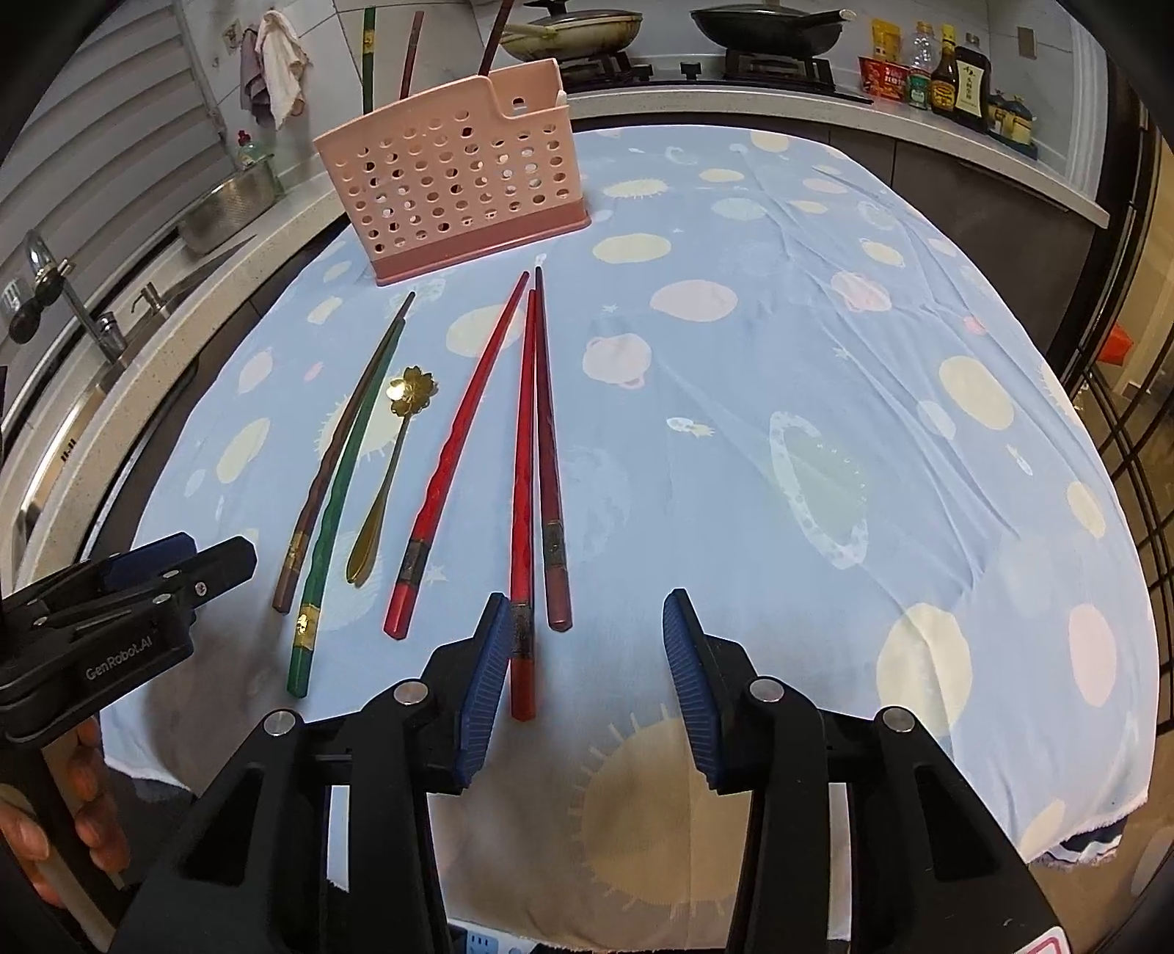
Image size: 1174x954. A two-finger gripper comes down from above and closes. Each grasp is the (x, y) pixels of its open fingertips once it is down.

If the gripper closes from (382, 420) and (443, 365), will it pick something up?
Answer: Yes

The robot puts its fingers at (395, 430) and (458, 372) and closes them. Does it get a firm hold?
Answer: No

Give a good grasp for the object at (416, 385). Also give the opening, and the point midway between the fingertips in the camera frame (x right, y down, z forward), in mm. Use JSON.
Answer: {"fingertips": [[390, 430], [434, 358]], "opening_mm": 53, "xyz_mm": [-94, -53, 224]}

